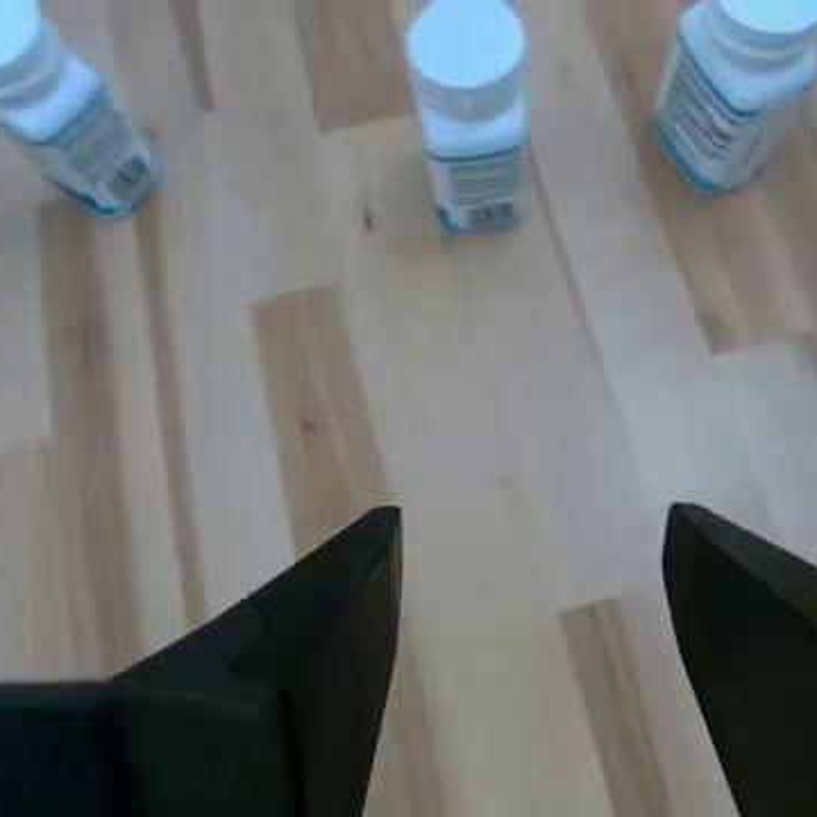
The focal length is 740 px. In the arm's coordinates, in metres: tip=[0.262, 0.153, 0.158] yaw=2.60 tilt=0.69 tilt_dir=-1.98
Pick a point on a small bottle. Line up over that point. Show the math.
Small bottle: pixel (1, 55)
Spot straight below the gripper: (544, 615)
Gap right in the picture: about -0.176 m
Gap up in the picture: about 0.174 m
Picture right, in the arm's axes = (cos(yaw), sin(yaw)) = (cos(2.60), sin(2.60)) = (-0.857, 0.516)
Picture up, in the arm's axes = (-sin(yaw), cos(yaw)) = (-0.516, -0.857)
Move = gap right * picture right + gap up * picture up = -0.176 * (-0.857, 0.516) + 0.174 * (-0.516, -0.857) = (0.061, -0.240) m
Goal = tip + move = (0.262, 0.153) + (0.061, -0.240) = (0.323, -0.087) m
Distance to move = sqrt(0.061^2 + (-0.240)^2) = 0.248 m
Lined up before moving (within 0.02 m)? 0.248 >= 0.02, so no
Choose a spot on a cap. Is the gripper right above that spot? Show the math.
Cap: pixel (466, 44)
Spot straight below the gripper: (544, 615)
Gap right in the picture: about -0.020 m
Gap up in the picture: about 0.176 m
Picture right, in the arm's axes = (cos(yaw), sin(yaw)) = (cos(2.60), sin(2.60)) = (-0.857, 0.516)
Picture up, in the arm's axes = (-sin(yaw), cos(yaw)) = (-0.516, -0.857)
Move = gap right * picture right + gap up * picture up = -0.020 * (-0.857, 0.516) + 0.176 * (-0.516, -0.857) = (-0.074, -0.161) m
Goal = tip + move = (0.262, 0.153) + (-0.074, -0.161) = (0.188, -0.008) m
Distance to move = sqrt((-0.074)^2 + (-0.161)^2) = 0.177 m
Lined up (within 0.02 m)? 0.177 >= 0.02, so no
